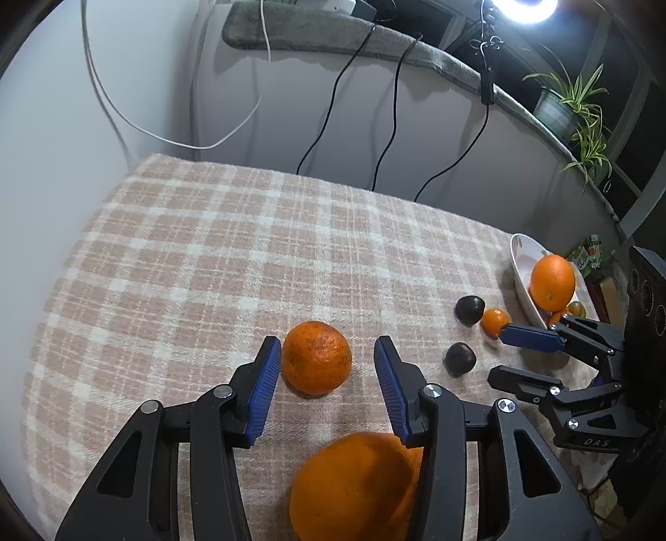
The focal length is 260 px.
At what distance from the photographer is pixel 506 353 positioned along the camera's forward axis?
18.9 cm

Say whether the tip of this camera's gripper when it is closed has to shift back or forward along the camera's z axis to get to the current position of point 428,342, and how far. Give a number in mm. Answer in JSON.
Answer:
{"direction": "forward", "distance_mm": 44}

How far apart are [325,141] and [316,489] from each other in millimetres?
445

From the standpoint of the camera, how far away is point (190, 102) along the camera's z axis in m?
0.297

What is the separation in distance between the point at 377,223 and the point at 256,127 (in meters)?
0.285

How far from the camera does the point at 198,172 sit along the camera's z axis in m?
0.214

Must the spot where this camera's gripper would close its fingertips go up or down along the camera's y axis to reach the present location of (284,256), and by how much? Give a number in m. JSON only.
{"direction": "up", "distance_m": 0.049}

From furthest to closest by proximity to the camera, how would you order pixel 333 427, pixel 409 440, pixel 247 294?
pixel 247 294
pixel 333 427
pixel 409 440

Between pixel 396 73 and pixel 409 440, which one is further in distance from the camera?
pixel 396 73

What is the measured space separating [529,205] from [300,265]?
63.5 centimetres

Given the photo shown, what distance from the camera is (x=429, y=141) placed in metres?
0.387

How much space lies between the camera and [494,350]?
0.615 ft

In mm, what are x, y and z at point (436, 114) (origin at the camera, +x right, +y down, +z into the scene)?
(183, -274, 341)

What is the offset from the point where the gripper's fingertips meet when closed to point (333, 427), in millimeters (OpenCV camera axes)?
(3, 49, -6)

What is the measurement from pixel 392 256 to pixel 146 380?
0.669 feet

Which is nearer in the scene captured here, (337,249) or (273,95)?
(337,249)

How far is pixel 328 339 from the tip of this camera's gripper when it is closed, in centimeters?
1.1

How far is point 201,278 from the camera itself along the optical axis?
6.12 inches

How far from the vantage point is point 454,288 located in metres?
0.216

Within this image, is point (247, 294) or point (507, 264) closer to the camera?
point (247, 294)

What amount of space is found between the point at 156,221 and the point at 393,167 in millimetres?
405

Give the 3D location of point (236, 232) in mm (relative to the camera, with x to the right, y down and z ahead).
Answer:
(-70, -34, 186)

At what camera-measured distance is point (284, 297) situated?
0.543 feet

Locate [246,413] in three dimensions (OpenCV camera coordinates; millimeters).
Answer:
(-26, 44, 70)

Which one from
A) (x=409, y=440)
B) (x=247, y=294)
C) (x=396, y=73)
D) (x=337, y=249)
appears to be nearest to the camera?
(x=409, y=440)

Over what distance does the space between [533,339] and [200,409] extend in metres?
0.215

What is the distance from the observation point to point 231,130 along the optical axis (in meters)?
0.356
